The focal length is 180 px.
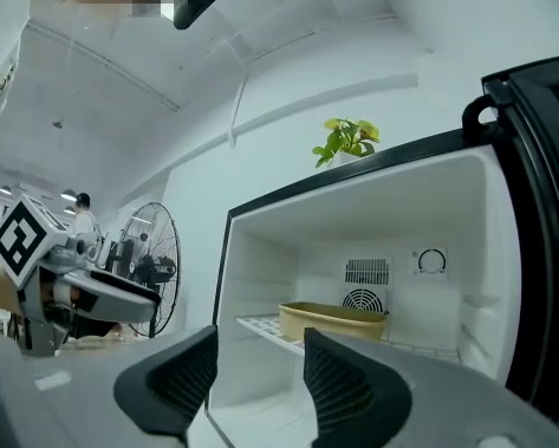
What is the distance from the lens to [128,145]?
7.056 ft

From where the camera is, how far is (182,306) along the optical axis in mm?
1065

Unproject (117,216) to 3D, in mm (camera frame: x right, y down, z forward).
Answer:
(-3105, -211, 2646)

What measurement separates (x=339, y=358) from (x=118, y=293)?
19.1 cm

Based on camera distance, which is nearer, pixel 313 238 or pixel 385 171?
pixel 385 171

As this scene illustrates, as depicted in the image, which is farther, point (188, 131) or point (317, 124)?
point (188, 131)

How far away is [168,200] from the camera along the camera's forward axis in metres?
1.62

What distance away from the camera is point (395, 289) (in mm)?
280

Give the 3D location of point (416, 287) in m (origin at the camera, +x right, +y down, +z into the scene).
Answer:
(0.236, 0.102, 0.255)

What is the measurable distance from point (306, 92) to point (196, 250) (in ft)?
4.18

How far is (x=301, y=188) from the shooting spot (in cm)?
22.1

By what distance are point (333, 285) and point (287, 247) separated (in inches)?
5.53

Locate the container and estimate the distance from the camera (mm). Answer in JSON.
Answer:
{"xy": [332, 320], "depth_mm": 168}

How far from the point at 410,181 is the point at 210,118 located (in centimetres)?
182.5

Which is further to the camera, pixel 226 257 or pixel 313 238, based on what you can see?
pixel 313 238

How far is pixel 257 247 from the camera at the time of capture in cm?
37.4

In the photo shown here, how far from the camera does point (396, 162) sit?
14.5cm

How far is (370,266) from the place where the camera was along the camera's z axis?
326 mm
